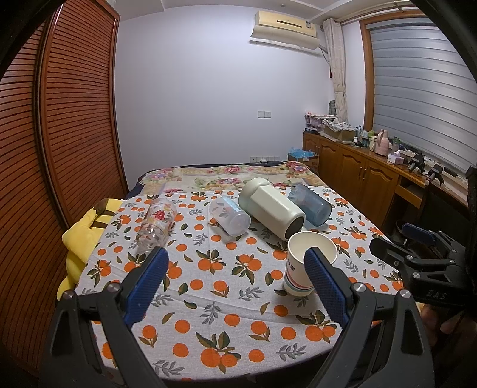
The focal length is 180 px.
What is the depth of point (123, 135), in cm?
191.9
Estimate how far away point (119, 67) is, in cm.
147.8
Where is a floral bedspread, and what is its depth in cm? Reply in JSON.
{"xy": [176, 179], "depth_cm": 127.1}
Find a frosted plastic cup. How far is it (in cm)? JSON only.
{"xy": [231, 217], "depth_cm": 34.9}
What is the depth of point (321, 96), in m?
2.127
